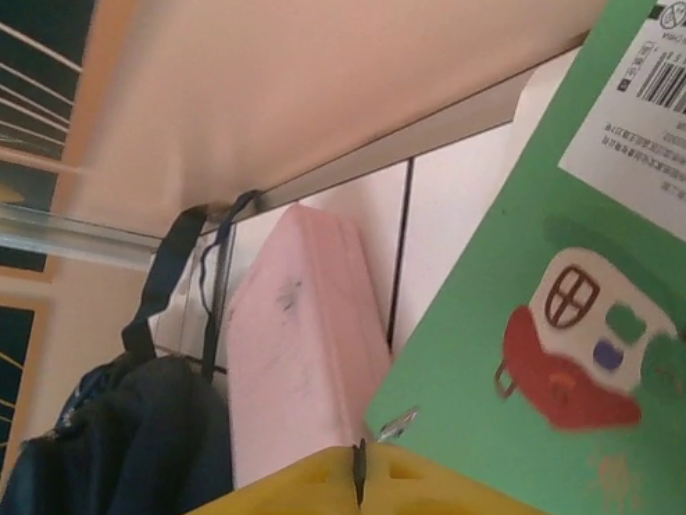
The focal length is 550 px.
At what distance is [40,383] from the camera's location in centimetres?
62.8

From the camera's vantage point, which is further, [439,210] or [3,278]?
[3,278]

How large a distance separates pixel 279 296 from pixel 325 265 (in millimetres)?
26

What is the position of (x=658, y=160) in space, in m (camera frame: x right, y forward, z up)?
(0.060, 0.103, 0.018)

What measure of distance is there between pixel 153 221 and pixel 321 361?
41.3 centimetres

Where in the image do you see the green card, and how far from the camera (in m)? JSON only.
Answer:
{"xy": [599, 351], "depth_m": 0.106}

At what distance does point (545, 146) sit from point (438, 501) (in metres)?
0.090

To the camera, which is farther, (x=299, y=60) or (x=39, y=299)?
(x=39, y=299)

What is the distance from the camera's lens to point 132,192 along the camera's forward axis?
1.423ft

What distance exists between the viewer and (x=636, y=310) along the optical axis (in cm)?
10.1

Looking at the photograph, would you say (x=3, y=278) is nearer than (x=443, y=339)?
No

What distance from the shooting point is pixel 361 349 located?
0.600 feet

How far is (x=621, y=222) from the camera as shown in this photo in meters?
0.107

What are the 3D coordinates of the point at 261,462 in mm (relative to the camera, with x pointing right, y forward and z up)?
(-30, 200, -76)

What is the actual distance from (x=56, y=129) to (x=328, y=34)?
0.217 meters

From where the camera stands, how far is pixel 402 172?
0.210m

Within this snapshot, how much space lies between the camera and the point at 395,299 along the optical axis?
197 mm

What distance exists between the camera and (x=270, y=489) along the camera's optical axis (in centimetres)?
7.3
